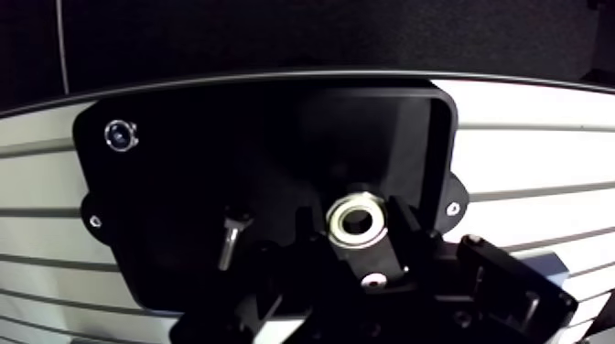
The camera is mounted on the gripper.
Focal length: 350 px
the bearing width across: 1 in
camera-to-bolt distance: 8 in
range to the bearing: 7 in
